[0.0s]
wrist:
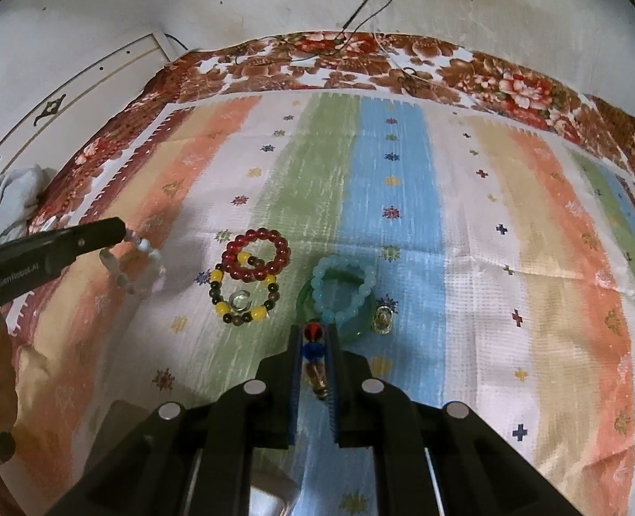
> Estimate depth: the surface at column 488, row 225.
28.9 centimetres
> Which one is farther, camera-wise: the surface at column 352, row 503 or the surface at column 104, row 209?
The surface at column 104, row 209
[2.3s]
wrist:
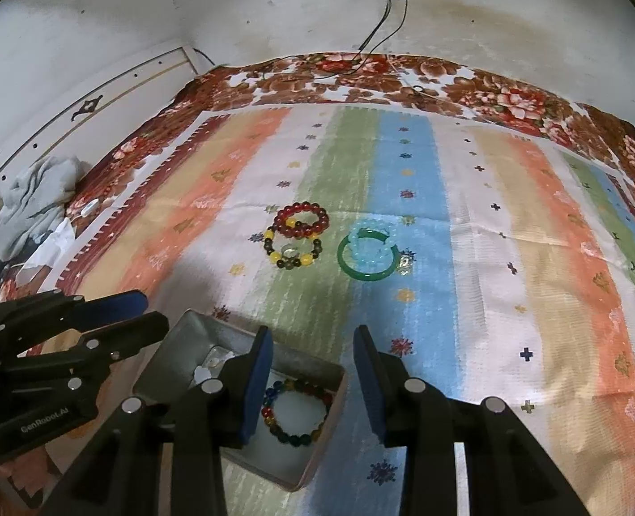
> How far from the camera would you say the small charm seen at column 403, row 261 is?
30.8 centimetres
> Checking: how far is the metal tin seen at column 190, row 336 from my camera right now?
21.6 centimetres
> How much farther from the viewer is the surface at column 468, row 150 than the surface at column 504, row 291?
20.3 centimetres
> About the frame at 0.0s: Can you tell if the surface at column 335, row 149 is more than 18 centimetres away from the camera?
Yes
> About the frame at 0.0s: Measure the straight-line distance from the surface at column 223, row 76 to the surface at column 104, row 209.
55.2 centimetres
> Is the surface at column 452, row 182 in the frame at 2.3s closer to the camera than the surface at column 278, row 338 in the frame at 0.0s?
No
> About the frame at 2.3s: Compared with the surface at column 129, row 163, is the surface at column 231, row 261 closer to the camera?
Yes
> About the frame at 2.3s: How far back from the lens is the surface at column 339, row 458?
17.6 centimetres
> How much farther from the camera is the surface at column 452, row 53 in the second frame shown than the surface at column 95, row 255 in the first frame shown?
39.3 centimetres
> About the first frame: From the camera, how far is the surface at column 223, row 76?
66.3 centimetres
